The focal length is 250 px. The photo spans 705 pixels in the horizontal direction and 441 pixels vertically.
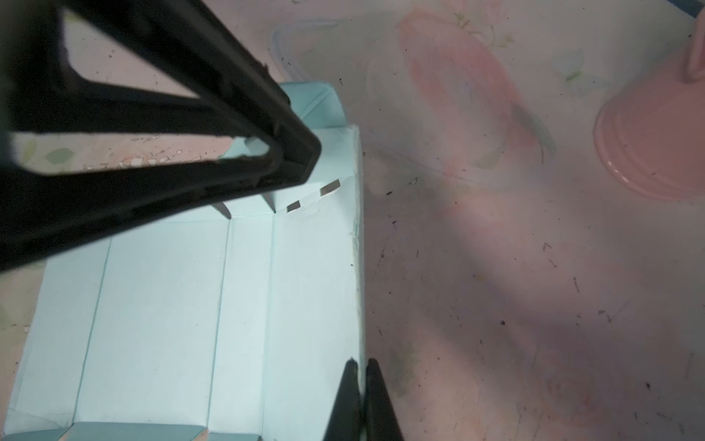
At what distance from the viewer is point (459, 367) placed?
0.575 feet

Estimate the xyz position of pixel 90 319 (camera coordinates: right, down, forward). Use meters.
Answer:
(-0.209, 0.065, 0.193)

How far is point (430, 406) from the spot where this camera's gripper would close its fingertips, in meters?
0.11

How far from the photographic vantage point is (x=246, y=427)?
16.9cm

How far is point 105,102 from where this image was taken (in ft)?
0.24

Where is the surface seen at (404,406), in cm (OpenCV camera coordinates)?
(3.1, 11.3, 17.1)

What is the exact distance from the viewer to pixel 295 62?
241 millimetres

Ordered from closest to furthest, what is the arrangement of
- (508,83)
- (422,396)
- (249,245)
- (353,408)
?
(353,408)
(422,396)
(249,245)
(508,83)

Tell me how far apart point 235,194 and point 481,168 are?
198 mm

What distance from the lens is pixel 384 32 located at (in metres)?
0.24

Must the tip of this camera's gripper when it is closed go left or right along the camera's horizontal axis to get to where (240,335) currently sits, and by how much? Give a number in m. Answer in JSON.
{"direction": "left", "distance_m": 0.085}

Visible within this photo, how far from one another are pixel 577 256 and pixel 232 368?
0.27 meters

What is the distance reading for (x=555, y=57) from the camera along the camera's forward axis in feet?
0.74

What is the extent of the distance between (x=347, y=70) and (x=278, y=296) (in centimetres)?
20.1

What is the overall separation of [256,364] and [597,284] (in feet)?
0.83

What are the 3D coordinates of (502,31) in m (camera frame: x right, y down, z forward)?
(0.135, -0.176, 0.235)

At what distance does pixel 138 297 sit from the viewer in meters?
0.19

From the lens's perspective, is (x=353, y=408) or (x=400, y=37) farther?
(x=400, y=37)

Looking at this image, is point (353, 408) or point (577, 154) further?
point (577, 154)

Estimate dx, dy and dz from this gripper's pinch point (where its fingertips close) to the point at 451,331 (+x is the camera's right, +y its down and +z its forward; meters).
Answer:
(0.068, 0.018, 0.086)

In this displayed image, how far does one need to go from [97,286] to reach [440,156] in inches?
11.62

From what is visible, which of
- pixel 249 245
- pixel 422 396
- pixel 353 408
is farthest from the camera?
pixel 249 245

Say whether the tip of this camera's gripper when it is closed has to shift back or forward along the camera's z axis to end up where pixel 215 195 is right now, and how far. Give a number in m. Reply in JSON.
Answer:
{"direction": "back", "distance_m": 0.031}

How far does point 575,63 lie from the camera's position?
223 mm

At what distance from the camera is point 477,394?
17.1cm

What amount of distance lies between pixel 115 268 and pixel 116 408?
96 mm

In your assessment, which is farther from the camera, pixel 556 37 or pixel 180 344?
pixel 556 37
